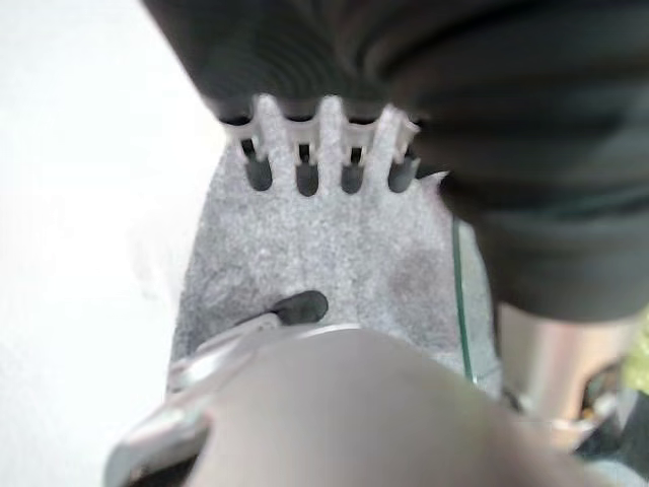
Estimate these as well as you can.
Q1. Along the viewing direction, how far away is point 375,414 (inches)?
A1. The distance from the camera to point 375,414 comes out to 4.5 in.

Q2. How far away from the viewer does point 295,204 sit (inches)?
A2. Point 295,204 lies at roughly 26.2 in from the camera.

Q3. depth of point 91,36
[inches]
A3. The estimated depth of point 91,36 from the camera is 25.5 in.

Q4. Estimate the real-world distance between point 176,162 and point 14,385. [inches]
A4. Going straight from point 176,162 to point 14,385 covers 19.3 in.

